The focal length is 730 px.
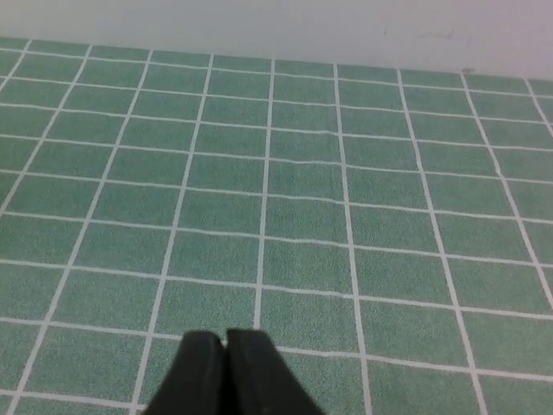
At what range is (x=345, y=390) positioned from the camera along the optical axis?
319 mm

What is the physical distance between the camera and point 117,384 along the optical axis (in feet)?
0.997

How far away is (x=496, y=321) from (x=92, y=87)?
1.021 feet

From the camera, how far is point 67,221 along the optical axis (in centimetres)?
38.7

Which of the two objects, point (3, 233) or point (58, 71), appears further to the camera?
point (58, 71)

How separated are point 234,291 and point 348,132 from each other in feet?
0.587

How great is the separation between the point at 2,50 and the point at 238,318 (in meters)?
0.326

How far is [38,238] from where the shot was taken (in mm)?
373

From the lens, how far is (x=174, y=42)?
56.9 cm

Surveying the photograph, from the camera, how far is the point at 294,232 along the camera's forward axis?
1.320 feet

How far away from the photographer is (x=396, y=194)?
44.3 cm

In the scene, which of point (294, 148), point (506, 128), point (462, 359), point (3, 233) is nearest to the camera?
point (462, 359)

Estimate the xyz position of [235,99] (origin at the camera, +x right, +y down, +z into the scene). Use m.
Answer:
(-0.029, -0.078, 0.518)

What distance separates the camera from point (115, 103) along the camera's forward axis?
0.497 metres

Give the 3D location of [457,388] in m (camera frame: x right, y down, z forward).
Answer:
(0.078, 0.079, 0.329)

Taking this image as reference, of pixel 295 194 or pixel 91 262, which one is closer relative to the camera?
pixel 91 262

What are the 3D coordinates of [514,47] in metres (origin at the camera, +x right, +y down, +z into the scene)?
(0.178, -0.121, 0.570)

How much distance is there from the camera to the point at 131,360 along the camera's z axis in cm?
31.5

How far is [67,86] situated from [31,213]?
15.2 cm

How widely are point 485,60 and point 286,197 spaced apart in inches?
9.42

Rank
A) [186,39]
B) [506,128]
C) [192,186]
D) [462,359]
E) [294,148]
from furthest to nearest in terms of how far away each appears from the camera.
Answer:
[186,39], [506,128], [294,148], [192,186], [462,359]

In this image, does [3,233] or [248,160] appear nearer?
[3,233]
